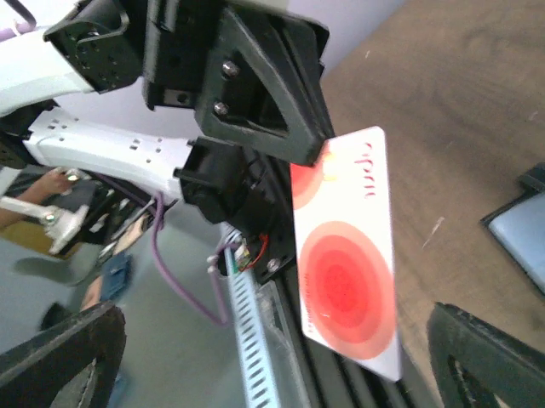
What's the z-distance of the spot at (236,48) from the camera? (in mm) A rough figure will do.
Around 151 millimetres.

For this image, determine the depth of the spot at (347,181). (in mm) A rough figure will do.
About 123 millimetres from the camera.

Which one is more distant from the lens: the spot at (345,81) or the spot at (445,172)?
The spot at (345,81).

